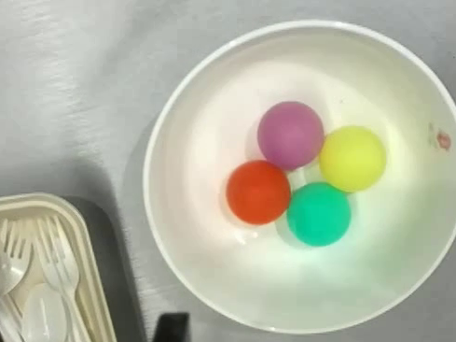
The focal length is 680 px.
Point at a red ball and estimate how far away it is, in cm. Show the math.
Pixel: (258, 192)
Endpoints: (230, 175), (285, 212)
Size in the image = √((285 - 230)² + (212 - 175)²) = 66 px
Physical size ≈ 4.1 cm
Depth = focal length × physical size / size in the image = 680 × 4.1 / 66 = 42.2 cm
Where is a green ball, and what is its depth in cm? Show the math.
Pixel: (320, 215)
Endpoints: (286, 214), (352, 214)
Size in the image = 352 - 286 = 66 px
Physical size ≈ 4.1 cm
Depth = focal length × physical size / size in the image = 680 × 4.1 / 66 = 42.2 cm
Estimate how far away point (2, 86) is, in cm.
43.2
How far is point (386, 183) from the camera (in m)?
0.434
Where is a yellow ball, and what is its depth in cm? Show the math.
Pixel: (353, 159)
Endpoints: (318, 159), (386, 159)
Size in the image = 386 - 318 = 68 px
Physical size ≈ 4.0 cm
Depth = focal length × physical size / size in the image = 680 × 4.0 / 68 = 40.0 cm
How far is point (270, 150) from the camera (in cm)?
41.0
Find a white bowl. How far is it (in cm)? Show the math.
Pixel: (330, 297)
Endpoints: (254, 31), (360, 323)
Size in the image = √((360 - 254)² + (323 - 31)²) = 311 px
Physical size ≈ 17.9 cm
Depth = focal length × physical size / size in the image = 680 × 17.9 / 311 = 39.1 cm
